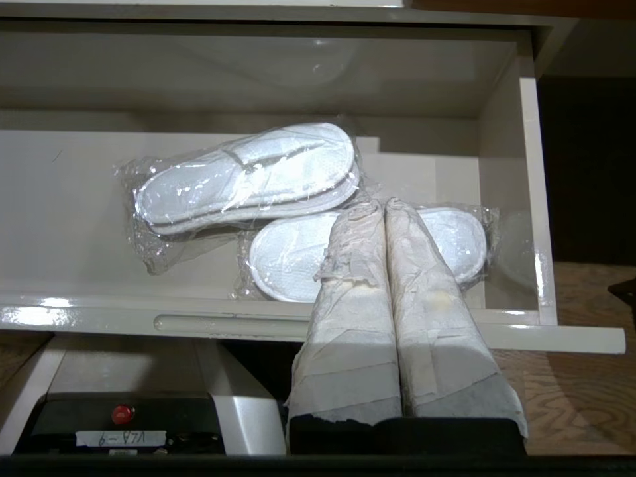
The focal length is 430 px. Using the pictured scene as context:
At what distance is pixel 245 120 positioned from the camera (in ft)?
1.840

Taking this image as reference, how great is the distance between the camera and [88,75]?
501mm

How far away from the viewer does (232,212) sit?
0.490 meters

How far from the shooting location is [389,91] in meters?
0.489

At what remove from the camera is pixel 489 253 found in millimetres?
445

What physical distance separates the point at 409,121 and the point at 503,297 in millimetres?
258

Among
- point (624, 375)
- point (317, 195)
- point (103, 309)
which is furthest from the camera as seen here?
point (624, 375)

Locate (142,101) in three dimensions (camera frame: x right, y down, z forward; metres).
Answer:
(-0.224, -0.175, 0.553)

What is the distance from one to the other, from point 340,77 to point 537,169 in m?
0.236

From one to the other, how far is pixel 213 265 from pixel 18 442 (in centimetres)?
39.7

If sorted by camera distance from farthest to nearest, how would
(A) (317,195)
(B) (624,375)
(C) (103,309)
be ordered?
(B) (624,375), (A) (317,195), (C) (103,309)

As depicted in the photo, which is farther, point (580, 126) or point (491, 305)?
point (580, 126)

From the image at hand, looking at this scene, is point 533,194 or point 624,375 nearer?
point 533,194

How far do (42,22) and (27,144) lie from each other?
210mm

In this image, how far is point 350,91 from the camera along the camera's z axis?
49.2 cm

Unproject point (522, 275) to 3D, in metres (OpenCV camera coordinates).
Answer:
(0.181, 0.033, 0.358)

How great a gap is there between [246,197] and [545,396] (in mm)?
686

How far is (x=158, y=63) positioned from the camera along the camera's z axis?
1.535ft

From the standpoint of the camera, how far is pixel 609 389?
76.3 centimetres

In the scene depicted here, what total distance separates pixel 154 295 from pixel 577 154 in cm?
89.2

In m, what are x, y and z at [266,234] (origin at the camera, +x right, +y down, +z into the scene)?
(-0.057, -0.004, 0.484)

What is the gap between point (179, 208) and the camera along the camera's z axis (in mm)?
497
